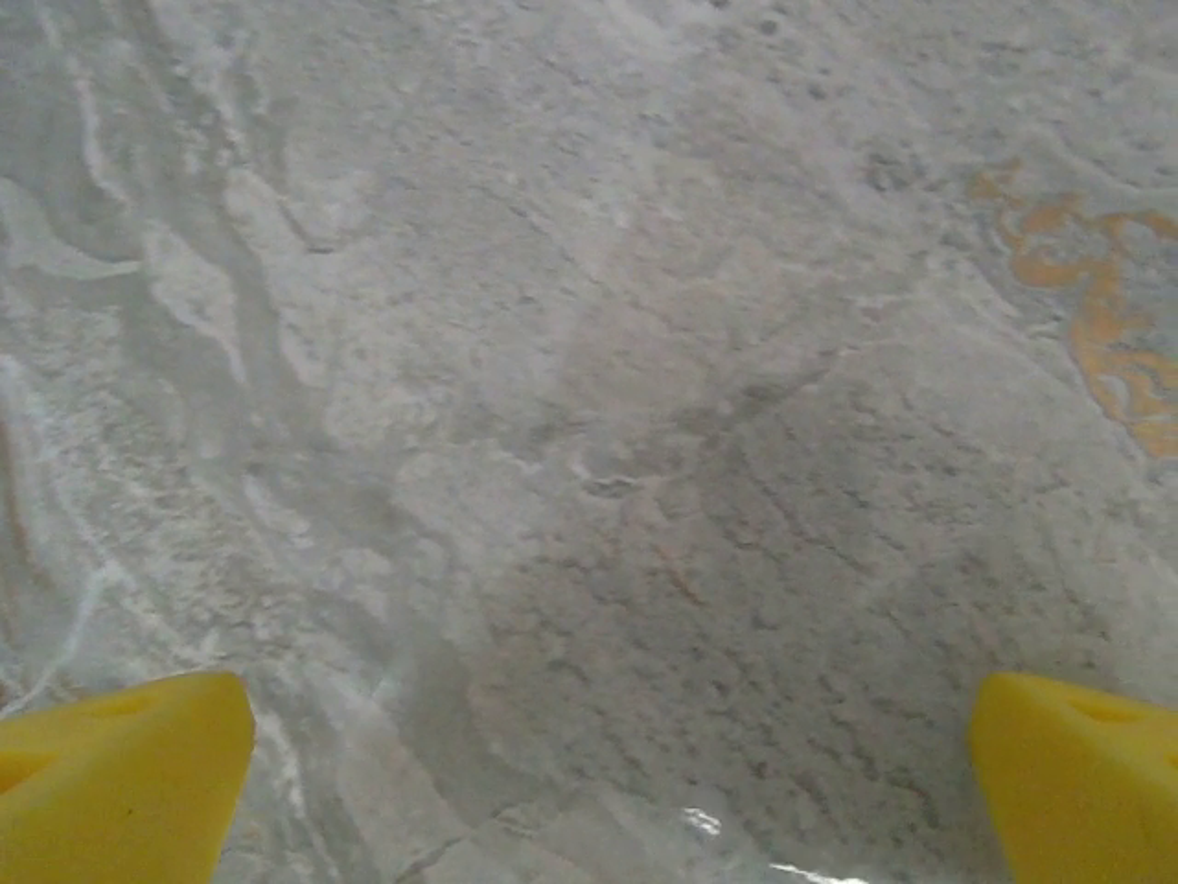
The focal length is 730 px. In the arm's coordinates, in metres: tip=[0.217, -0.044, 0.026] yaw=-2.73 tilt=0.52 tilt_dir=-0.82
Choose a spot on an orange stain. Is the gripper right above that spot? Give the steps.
Orange stain: pixel (1105, 314)
Spot straight below the gripper: (627, 681)
Offset right in the image ≈ 0.065 m
Offset up in the image ≈ 0.051 m
Image right, in the arm's axes = (cos(yaw), sin(yaw)) = (cos(-2.73), sin(-2.73)) = (-0.916, -0.400)
Image up, in the arm's axes = (-sin(yaw), cos(yaw)) = (0.400, -0.916)
Move = offset right × image right + offset up × image up = 0.065 × (-0.916, -0.400) + 0.051 × (0.400, -0.916) = (-0.039, -0.073) m
New position = tip + move = (0.217, -0.044) + (-0.039, -0.073) = (0.178, -0.117) m
Length of the move = √((-0.039)² + (-0.073)²) = 0.083 m
Lined up (within 0.02 m)? 0.083 ≥ 0.02, so no
